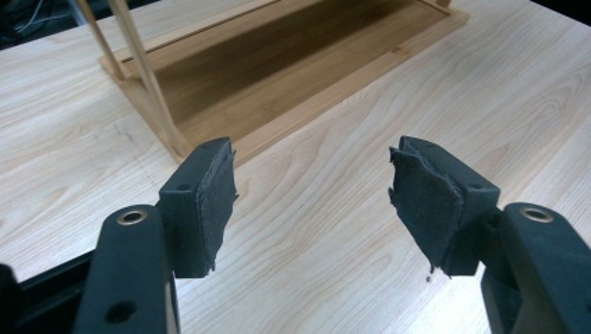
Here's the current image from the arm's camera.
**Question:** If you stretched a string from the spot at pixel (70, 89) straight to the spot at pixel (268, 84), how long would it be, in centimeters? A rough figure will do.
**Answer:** 22 cm.

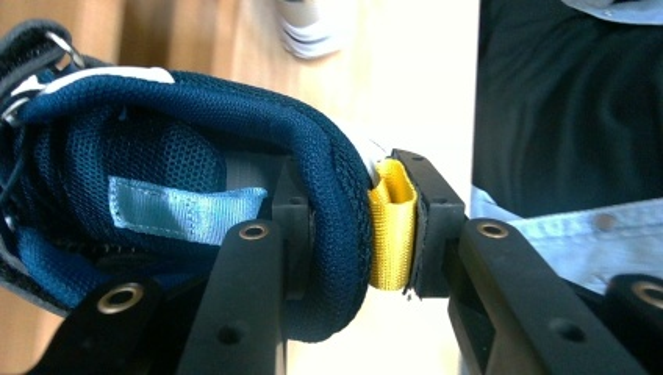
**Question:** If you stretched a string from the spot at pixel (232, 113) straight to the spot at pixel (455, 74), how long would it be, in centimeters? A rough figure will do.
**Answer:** 34 cm.

